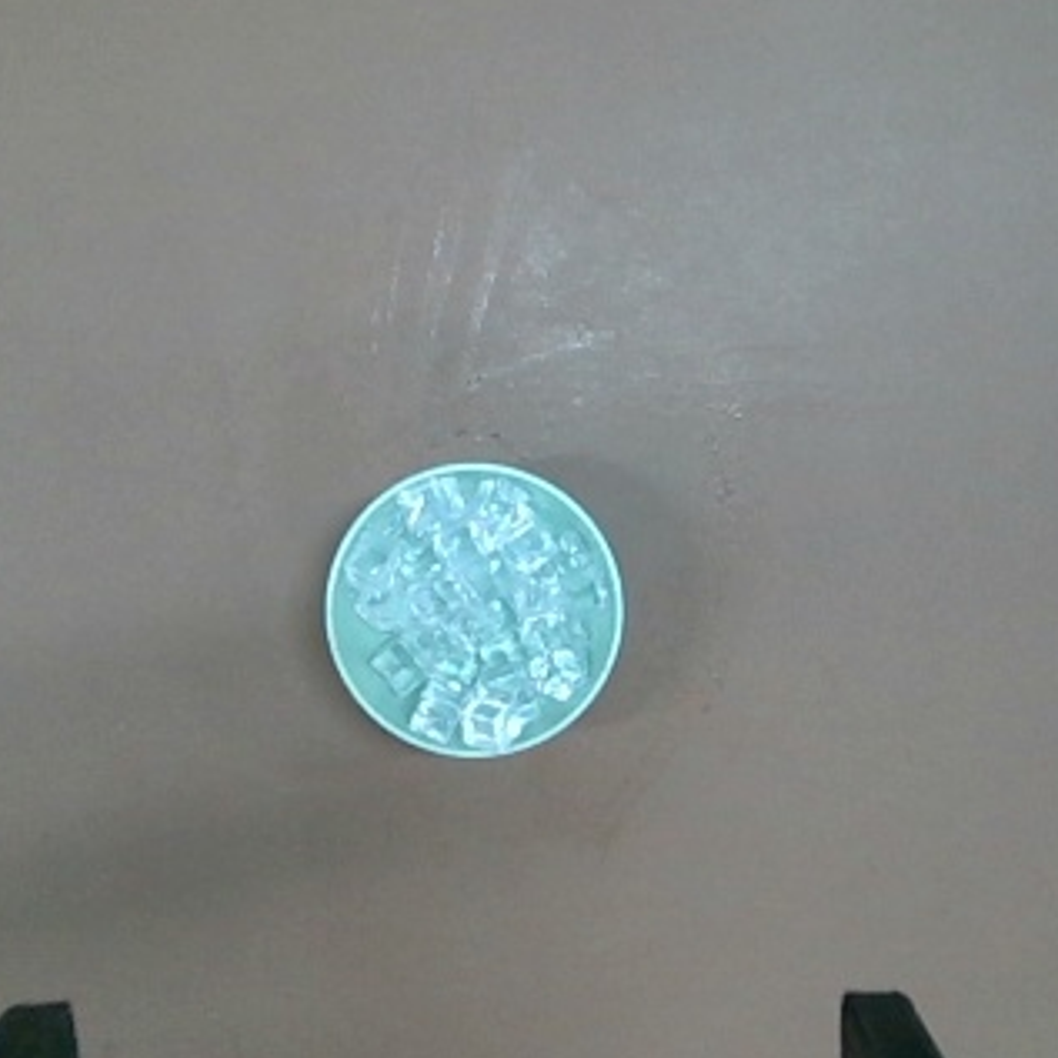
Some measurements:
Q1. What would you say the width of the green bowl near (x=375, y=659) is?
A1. 13.3 cm

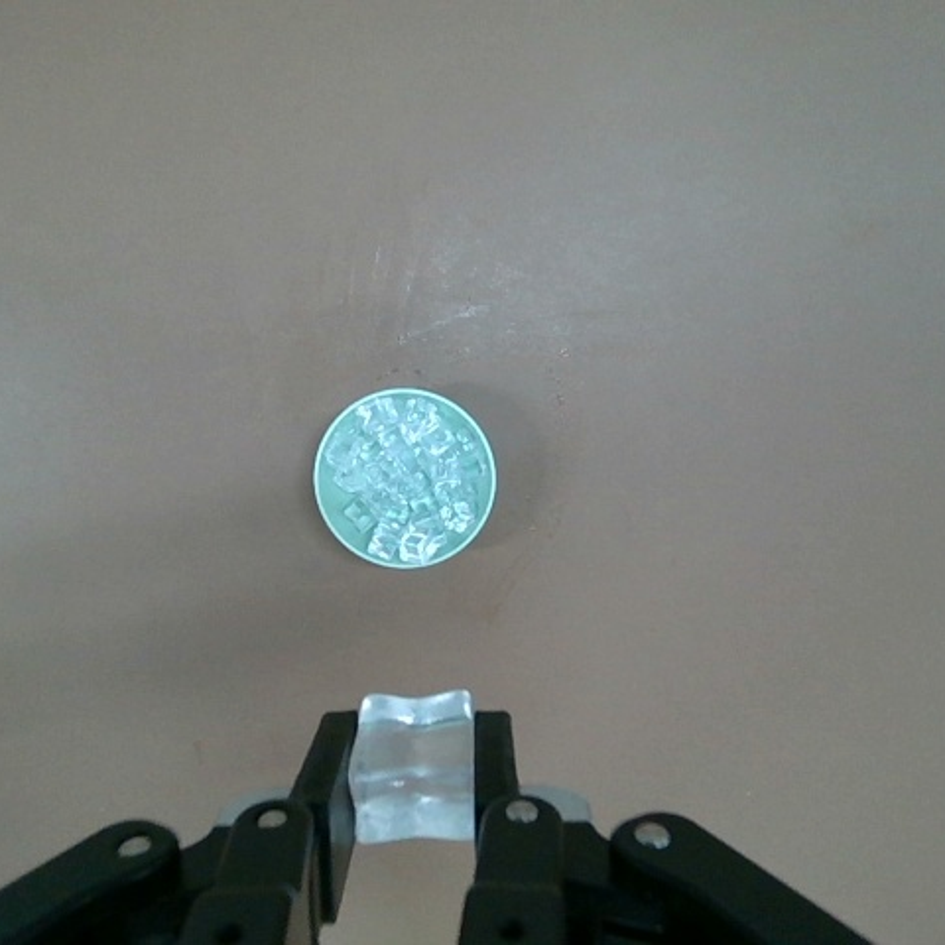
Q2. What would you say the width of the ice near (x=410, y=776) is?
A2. 2.3 cm

